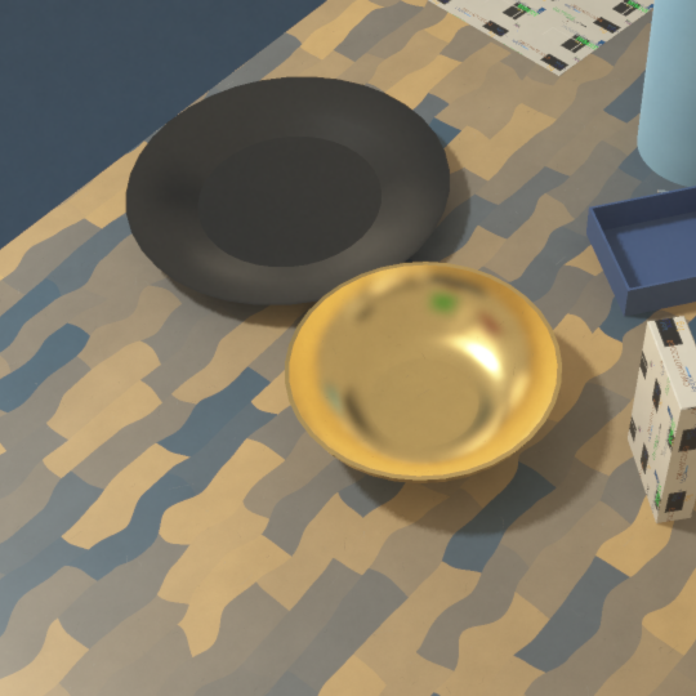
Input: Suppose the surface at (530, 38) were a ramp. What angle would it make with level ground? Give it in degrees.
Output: 0
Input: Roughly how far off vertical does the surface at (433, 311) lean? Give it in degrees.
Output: 48
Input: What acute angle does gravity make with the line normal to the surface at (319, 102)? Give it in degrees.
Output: 21
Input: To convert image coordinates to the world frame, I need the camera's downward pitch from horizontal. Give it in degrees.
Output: 51
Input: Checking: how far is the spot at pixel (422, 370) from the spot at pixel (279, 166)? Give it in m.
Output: 0.23
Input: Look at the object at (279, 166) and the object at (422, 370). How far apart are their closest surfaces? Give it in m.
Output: 0.02
